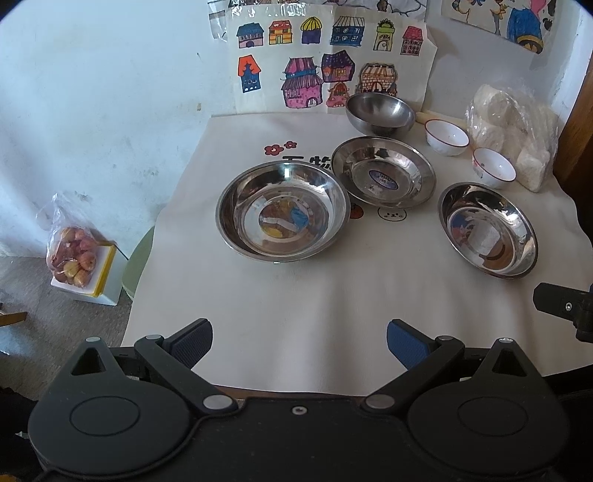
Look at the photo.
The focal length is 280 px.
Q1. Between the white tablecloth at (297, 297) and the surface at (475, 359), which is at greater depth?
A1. white tablecloth at (297, 297)

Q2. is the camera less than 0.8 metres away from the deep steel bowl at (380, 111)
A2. yes

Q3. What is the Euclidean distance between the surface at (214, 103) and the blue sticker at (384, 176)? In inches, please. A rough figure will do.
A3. 15

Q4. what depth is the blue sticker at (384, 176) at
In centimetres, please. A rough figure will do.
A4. 40

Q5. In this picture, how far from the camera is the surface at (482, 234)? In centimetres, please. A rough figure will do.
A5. 33

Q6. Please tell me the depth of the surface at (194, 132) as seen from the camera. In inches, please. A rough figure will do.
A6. 22

